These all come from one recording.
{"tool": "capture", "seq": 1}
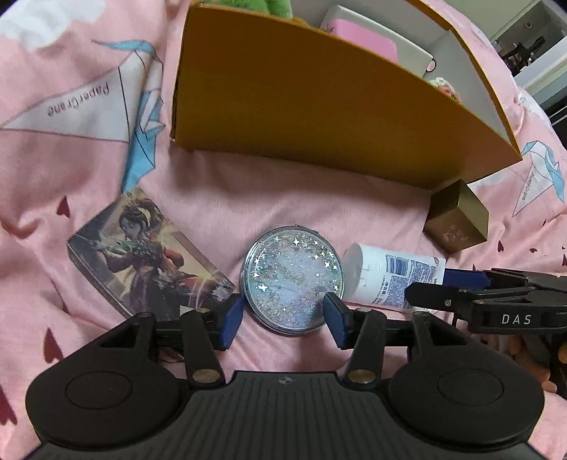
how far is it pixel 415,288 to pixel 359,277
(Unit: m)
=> Around 0.054m, point to point.
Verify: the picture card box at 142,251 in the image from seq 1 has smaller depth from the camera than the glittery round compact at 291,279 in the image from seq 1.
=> Yes.
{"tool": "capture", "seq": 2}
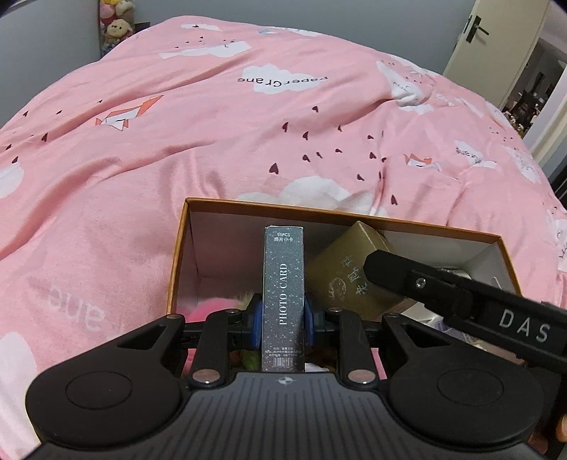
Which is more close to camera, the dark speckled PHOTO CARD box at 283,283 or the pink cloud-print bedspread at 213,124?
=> Looks like the dark speckled PHOTO CARD box.
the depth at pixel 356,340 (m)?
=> Depth: 0.080m.
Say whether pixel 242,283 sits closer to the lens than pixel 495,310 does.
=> No.
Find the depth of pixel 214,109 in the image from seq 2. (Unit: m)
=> It's 0.355m away.
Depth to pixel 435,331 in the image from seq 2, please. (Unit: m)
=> Roughly 0.078m.
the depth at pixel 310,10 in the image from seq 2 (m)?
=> 1.281m.
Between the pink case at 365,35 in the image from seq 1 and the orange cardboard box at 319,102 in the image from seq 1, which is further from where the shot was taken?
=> The pink case.
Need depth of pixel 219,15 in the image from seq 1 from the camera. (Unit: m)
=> The camera is 0.075m from pixel 219,15 in the image from seq 1.
